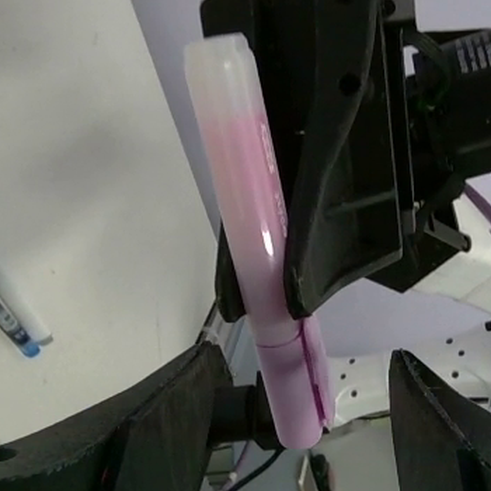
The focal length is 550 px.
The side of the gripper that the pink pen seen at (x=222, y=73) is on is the left.
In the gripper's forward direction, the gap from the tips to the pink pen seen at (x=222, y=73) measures 0.036 m.
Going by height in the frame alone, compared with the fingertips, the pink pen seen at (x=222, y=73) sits higher.
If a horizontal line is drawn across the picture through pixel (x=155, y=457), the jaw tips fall above it.
